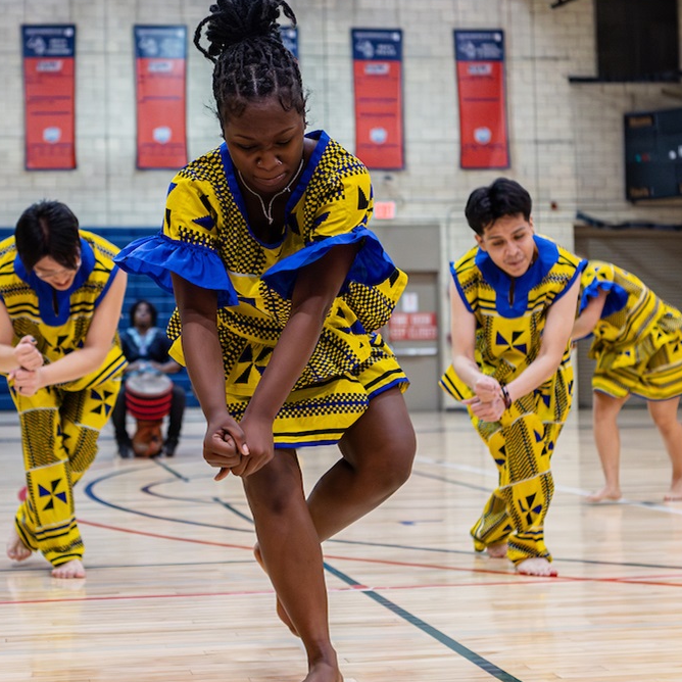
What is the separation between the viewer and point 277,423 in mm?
2479

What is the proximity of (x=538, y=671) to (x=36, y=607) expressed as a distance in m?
1.67

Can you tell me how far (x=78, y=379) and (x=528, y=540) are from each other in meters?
1.72

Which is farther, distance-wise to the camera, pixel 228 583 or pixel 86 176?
pixel 86 176

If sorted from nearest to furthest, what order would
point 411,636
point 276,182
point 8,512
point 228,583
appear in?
point 276,182, point 411,636, point 228,583, point 8,512

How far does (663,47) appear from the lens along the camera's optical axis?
17020 millimetres

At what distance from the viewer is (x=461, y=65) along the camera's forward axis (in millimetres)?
16358

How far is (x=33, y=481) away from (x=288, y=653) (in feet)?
5.19

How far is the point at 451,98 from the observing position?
16345mm

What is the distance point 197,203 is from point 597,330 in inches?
170

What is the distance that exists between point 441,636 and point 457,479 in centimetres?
460

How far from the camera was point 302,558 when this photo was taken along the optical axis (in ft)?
7.79

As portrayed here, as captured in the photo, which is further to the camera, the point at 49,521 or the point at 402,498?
the point at 402,498

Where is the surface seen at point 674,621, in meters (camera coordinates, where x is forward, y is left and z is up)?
(3.14, -0.92, -0.78)

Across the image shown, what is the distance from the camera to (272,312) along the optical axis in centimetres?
247

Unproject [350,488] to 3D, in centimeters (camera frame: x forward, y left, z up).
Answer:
(262, -2, -34)

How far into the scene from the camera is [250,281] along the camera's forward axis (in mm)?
2451

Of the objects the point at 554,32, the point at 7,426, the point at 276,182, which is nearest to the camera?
the point at 276,182

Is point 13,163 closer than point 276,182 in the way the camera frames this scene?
No

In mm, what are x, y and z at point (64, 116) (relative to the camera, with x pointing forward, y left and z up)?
(15375, 3770, 3059)

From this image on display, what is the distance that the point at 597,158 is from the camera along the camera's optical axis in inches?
660

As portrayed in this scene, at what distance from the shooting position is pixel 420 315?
16.4 m

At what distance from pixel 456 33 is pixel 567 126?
6.94 feet
